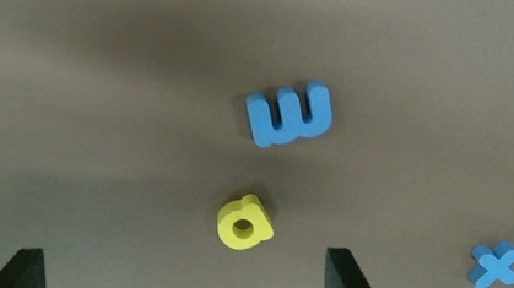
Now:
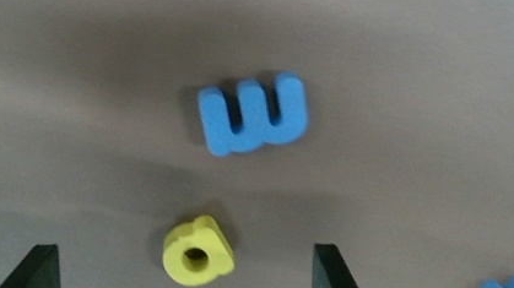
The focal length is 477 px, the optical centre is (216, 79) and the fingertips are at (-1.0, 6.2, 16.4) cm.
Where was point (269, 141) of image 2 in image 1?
[302, 135]
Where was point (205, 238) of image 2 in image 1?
[251, 212]
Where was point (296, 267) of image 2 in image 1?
[324, 234]
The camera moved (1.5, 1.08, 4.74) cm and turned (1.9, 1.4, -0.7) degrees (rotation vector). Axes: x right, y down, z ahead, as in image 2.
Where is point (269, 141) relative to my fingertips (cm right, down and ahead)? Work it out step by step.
Same point in image 1: (302, 135)
Lens distortion: small
With the camera's turn undone = (302, 135) rotated by (-1.9, -1.4, 0.7) degrees = (290, 152)
Parallax in x = 290 − 269 = 21 px
Pixels from centre = 290 − 216 = 74 px
Depth = (focal length × move right − pixels from centre × move ahead) / parallax = (477 × 1.5 − 74 × 4.74) / 21 = (715.5 − 350.76) / 21 = 364.74 / 21 = 17.4 cm
Right of the camera = (x − centre x) × depth / focal length = (269 − 216) × 17.4 / 477 = 1.9 cm
Down from the camera = (y − centre y) × depth / focal length = (141 − 79) × 17.4 / 477 = 2.3 cm
Offset = (right, down, depth) − fingertips = (1.9, 2.3, 17.4) − (-1.0, 6.2, 16.4) = (2.9, -3.9, 1.0) cm
Between the fingers? no
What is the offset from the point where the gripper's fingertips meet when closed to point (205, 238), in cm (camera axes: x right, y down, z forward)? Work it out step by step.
Same point in image 1: (251, 212)
Lens distortion: small
With the camera's turn undone = (251, 212) rotated by (-1.9, -1.4, 0.7) degrees = (238, 229)
Parallax in x = 238 − 205 = 33 px
Pixels from centre = 238 − 216 = 22 px
Depth = (focal length × move right − pixels from centre × move ahead) / parallax = (477 × 1.5 − 22 × 4.74) / 33 = (715.5 − 104.28) / 33 = 611.22 / 33 = 18.5 cm
Right of the camera = (x − centre x) × depth / focal length = (205 − 216) × 18.5 / 477 = -0.4 cm
Down from the camera = (y − centre y) × depth / focal length = (238 − 79) × 18.5 / 477 = 6.2 cm
Offset = (right, down, depth) − fingertips = (-0.4, 6.2, 18.5) − (-1.0, 6.2, 16.4) = (0.6, 0.0, 2.1) cm
Between the fingers? no
